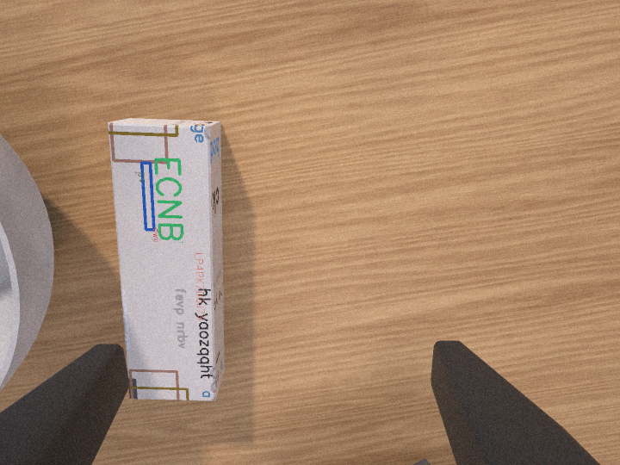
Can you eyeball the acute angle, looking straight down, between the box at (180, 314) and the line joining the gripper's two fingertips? 87°
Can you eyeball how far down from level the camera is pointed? 73°
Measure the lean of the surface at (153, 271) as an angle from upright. 90°
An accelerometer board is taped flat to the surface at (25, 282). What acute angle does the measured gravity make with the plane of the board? 2°
